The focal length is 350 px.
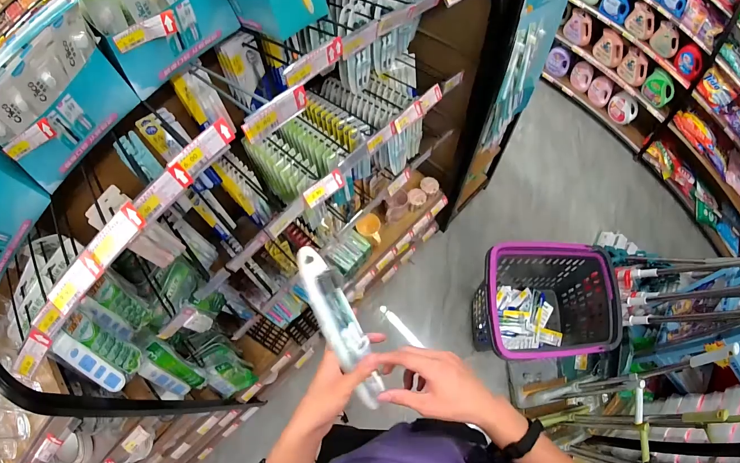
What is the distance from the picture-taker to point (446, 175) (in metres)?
1.37

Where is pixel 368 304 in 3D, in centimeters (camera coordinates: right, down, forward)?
(-0.6, 33.4, 157.0)

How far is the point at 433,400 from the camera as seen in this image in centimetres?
37.2

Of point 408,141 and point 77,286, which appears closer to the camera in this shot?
point 77,286

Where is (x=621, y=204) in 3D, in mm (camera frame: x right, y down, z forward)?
(1826, -250, 2019)

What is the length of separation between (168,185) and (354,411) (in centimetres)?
141.6

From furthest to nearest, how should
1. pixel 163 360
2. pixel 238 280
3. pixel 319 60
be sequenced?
1. pixel 238 280
2. pixel 163 360
3. pixel 319 60

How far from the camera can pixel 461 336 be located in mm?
1580

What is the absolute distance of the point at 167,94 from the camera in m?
0.57

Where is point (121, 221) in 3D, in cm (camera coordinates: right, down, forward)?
(-30.3, -2.0, 34.6)

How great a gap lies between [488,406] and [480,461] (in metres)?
0.09

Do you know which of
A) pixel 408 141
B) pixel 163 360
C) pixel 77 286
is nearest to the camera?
pixel 77 286

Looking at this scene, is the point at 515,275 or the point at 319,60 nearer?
the point at 319,60

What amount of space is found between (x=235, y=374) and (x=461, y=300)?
113.2 centimetres

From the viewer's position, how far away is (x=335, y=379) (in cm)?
38.5

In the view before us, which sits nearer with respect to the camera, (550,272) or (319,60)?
(319,60)

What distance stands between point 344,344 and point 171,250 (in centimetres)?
40.3

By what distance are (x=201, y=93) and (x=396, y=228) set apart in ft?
3.10

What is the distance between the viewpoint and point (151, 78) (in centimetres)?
43.4

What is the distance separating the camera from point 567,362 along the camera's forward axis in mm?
1501

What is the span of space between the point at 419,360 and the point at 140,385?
0.69 metres

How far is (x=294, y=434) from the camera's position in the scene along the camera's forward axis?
0.35 m

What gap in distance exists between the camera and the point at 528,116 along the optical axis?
2.26 m
